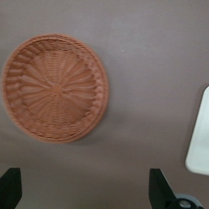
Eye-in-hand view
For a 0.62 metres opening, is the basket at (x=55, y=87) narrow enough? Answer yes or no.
Yes
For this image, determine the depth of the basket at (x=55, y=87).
62.5 centimetres
